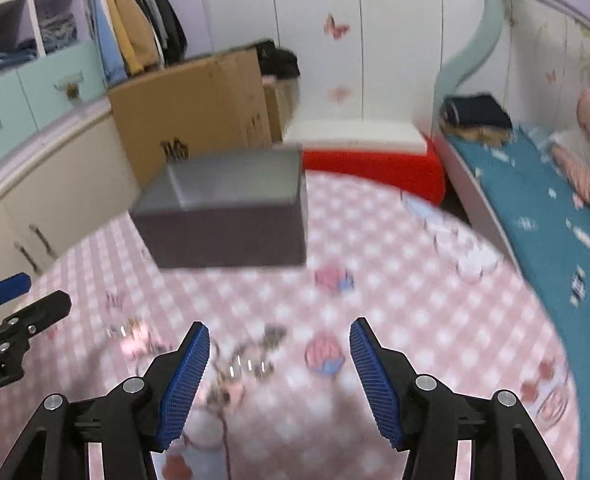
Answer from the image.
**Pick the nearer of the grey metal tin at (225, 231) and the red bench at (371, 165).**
the grey metal tin

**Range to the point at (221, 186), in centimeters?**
22.3 centimeters

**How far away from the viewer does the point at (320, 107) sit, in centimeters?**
140.6 centimeters

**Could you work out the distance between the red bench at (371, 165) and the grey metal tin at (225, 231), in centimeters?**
109.7 centimeters

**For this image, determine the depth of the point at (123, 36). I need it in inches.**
29.1 inches

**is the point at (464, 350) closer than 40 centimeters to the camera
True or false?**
true

